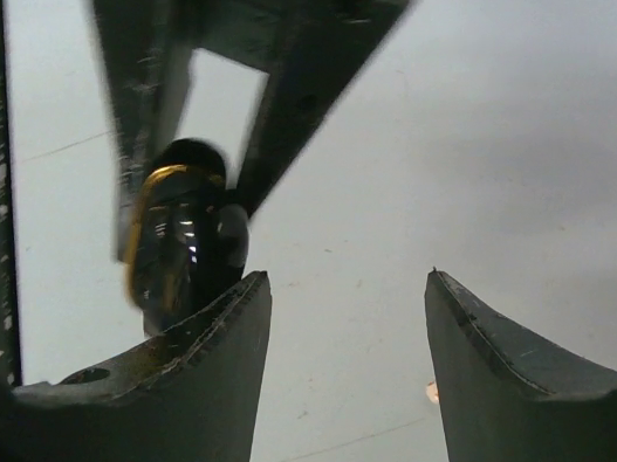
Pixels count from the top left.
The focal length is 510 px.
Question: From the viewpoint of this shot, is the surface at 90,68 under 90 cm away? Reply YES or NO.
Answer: YES

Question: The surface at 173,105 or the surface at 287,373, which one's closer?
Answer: The surface at 173,105

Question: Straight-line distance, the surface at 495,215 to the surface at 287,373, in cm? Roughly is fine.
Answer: 23 cm

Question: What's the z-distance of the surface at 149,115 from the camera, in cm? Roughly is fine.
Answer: 13 cm

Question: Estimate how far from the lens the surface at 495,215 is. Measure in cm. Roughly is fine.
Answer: 45 cm

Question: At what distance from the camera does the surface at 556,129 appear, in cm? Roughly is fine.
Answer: 48 cm

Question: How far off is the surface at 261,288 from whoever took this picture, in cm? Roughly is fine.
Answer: 13 cm

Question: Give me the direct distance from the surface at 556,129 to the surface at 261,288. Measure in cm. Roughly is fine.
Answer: 45 cm

